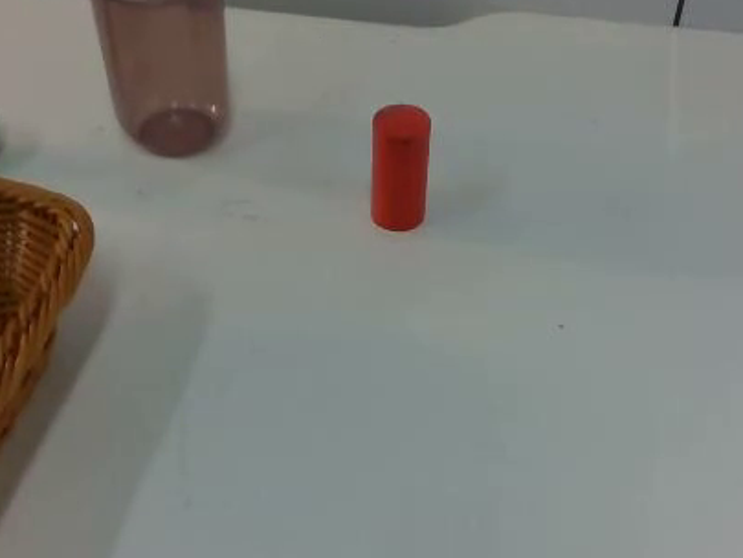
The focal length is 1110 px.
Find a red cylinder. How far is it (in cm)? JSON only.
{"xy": [400, 123], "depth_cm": 55.6}
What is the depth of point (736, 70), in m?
0.71
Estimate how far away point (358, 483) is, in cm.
48.4
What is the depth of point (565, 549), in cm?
46.3
